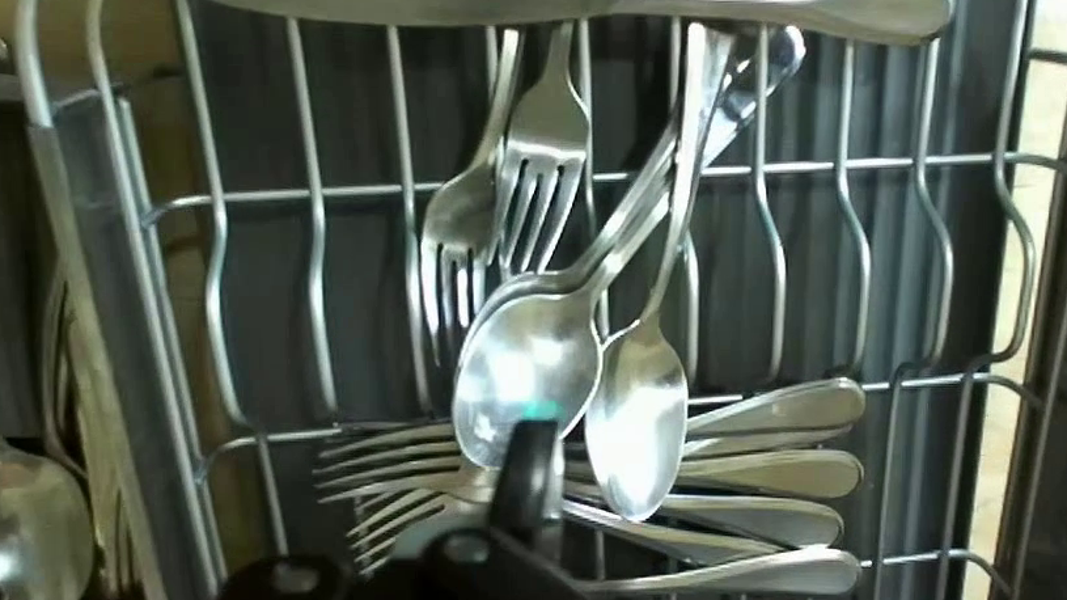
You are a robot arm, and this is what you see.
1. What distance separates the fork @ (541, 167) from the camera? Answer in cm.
31.9 cm.
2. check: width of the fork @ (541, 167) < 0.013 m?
No.
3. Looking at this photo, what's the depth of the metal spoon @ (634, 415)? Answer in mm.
Roughly 318 mm.
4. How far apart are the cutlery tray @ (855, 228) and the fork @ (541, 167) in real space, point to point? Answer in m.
About 0.117 m apart.
